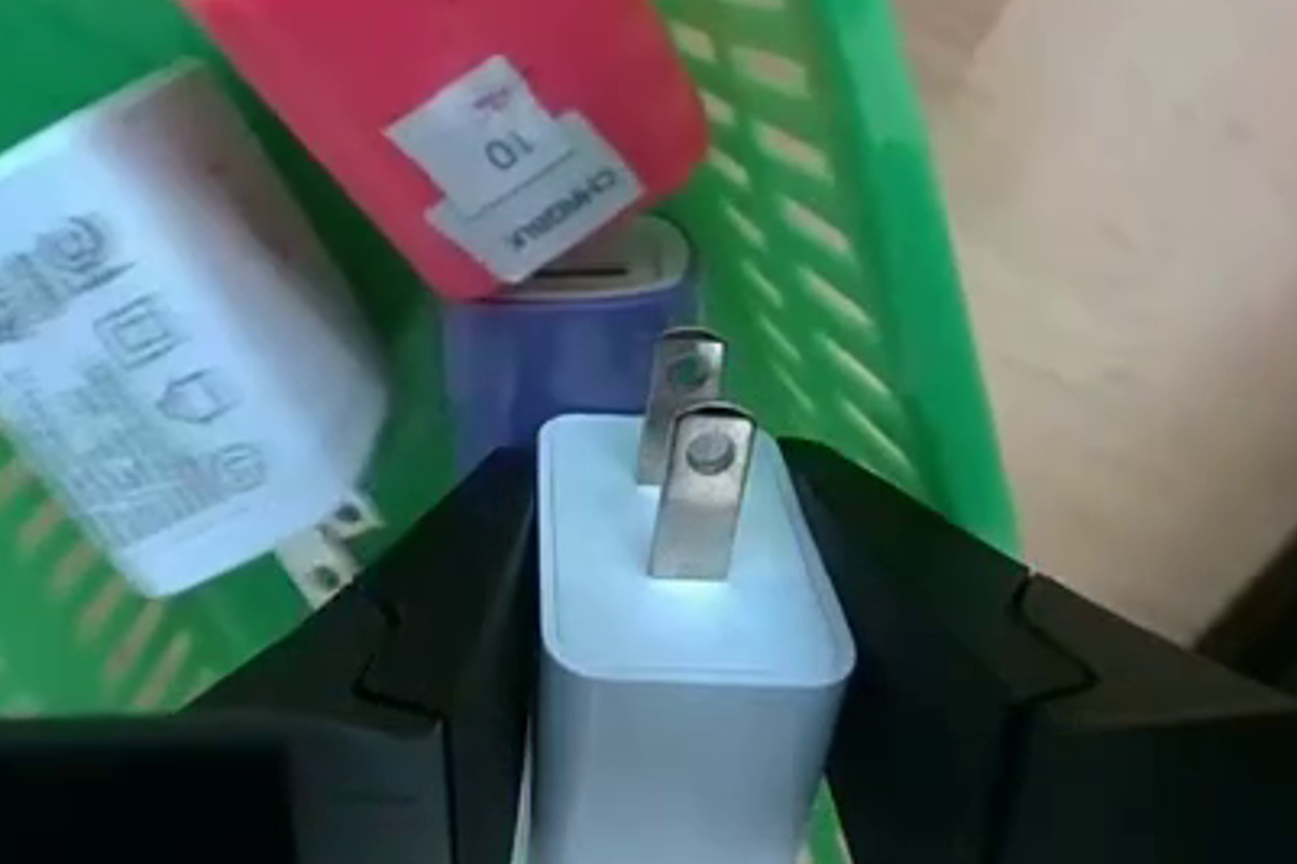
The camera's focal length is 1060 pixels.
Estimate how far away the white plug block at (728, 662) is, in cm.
7.5
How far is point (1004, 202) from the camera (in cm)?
13.3
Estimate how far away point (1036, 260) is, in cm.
13.6
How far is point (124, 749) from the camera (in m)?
0.034
